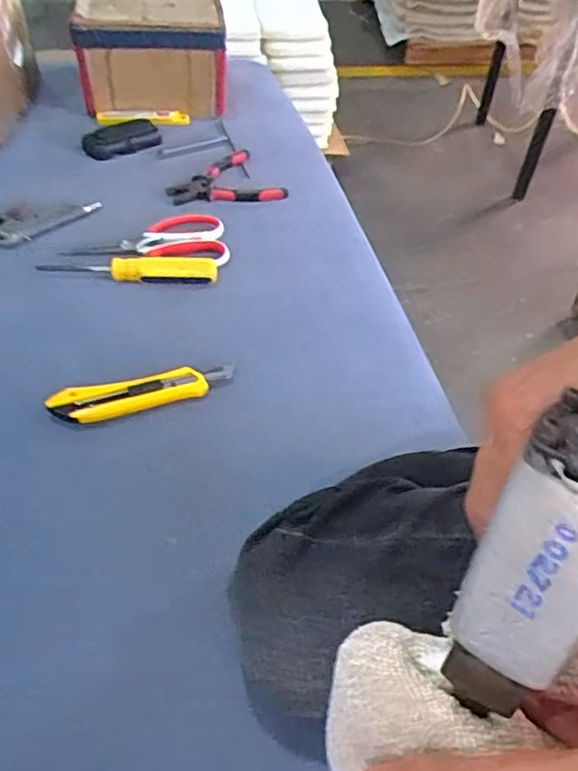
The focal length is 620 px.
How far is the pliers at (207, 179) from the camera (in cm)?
84.5
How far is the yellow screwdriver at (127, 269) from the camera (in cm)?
68.5
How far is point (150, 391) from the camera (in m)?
0.563
